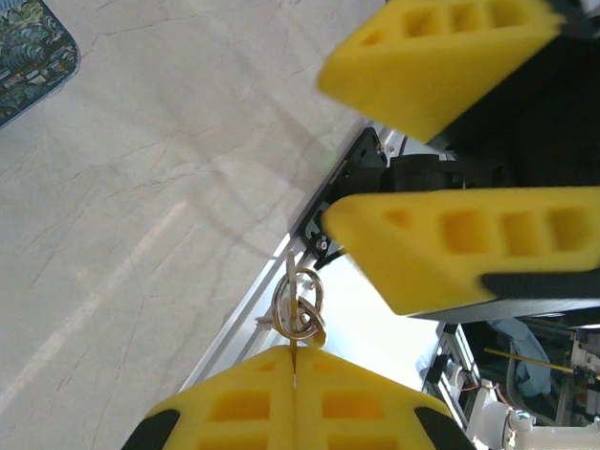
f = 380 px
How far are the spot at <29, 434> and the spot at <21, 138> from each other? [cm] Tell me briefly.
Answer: approx 19.6 centimeters
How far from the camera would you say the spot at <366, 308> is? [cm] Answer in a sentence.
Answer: The depth is 56.4 centimeters.
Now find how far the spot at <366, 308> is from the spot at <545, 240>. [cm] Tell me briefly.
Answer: Roughly 49.8 centimeters in a straight line.
